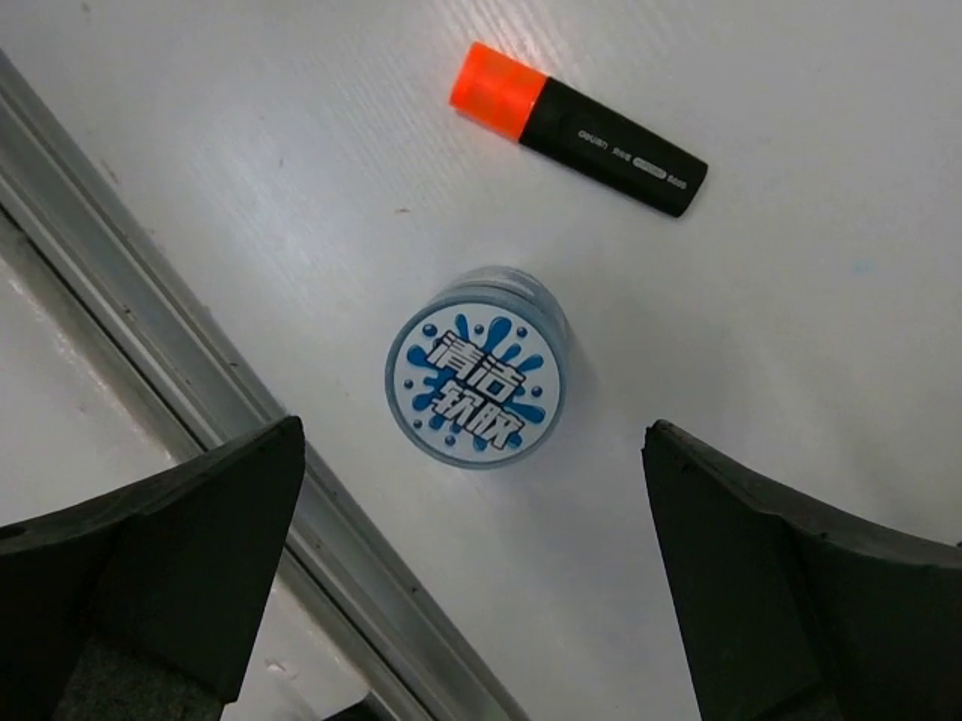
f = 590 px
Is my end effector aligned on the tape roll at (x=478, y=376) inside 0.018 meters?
No
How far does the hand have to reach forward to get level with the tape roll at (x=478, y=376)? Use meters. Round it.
About 0.04 meters along the axis.
